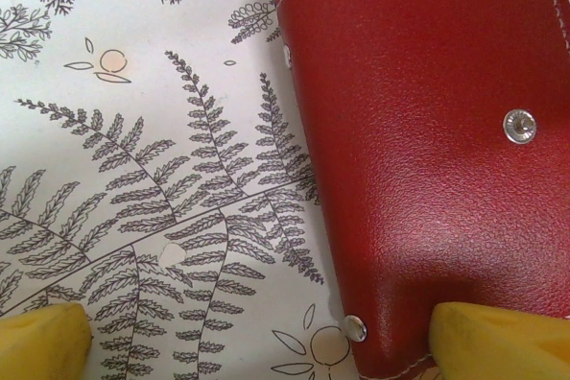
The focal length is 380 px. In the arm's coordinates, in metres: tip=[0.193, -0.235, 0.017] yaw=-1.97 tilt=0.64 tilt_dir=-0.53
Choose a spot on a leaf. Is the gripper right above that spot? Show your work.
Leaf: pixel (287, 339)
Spot straight below the gripper: (271, 314)
Gap right in the image ≈ 0.004 m
Gap up in the image ≈ -0.007 m
Image right, in the arm's axes = (cos(yaw), sin(yaw)) = (cos(-1.97), sin(-1.97)) = (-0.389, -0.921)
Image up, in the arm's axes = (-sin(yaw), cos(yaw)) = (0.921, -0.389)
Move = gap right * image right + gap up * image up = 0.004 * (-0.389, -0.921) + (-0.007) * (0.921, -0.389) = (-0.008, -0.001) m
Goal = tip + move = (0.193, -0.235) + (-0.008, -0.001) = (0.185, -0.236) m
Length of the move = sqrt((-0.008)^2 + (-0.001)^2) = 0.008 m
Lined up (within 0.02 m)? 0.008 < 0.02, so yes
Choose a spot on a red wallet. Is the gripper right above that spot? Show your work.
Red wallet: pixel (428, 56)
Spot straight below the gripper: (271, 314)
Gap right in the image ≈ 0.038 m
Gap up in the image ≈ 0.063 m
Image right, in the arm's axes = (cos(yaw), sin(yaw)) = (cos(-1.97), sin(-1.97)) = (-0.389, -0.921)
Image up, in the arm's axes = (-sin(yaw), cos(yaw)) = (0.921, -0.389)
Move = gap right * image right + gap up * image up = 0.038 * (-0.389, -0.921) + 0.063 * (0.921, -0.389) = (0.043, -0.060) m
Goal = tip + move = (0.193, -0.235) + (0.043, -0.060) = (0.236, -0.295) m
Length of the move = sqrt(0.043^2 + (-0.060)^2) = 0.074 m
Lined up (within 0.02 m)? 0.074 >= 0.02, so no
